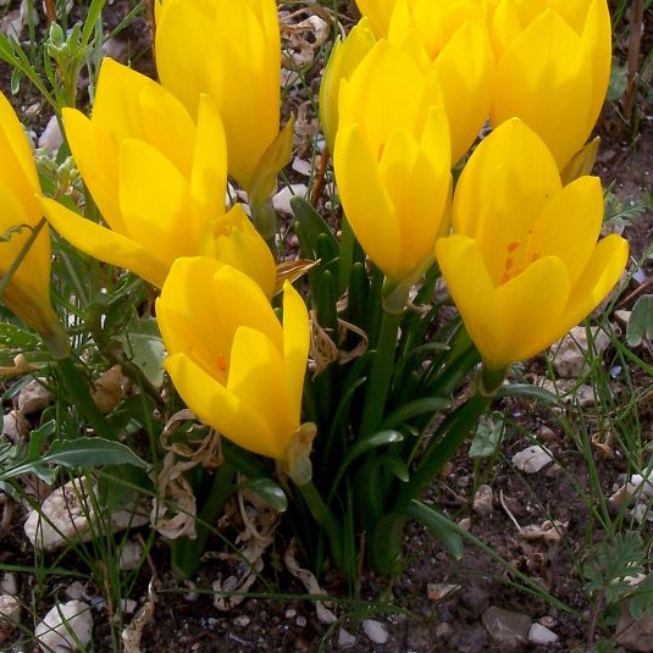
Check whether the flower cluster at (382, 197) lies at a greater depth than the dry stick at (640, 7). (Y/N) N.
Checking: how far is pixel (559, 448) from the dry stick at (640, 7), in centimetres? 12.9
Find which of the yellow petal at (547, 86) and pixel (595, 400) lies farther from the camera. pixel (595, 400)
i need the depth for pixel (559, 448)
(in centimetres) 46.3
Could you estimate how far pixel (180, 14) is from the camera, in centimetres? 35.2
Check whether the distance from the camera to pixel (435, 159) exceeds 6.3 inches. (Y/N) Y.
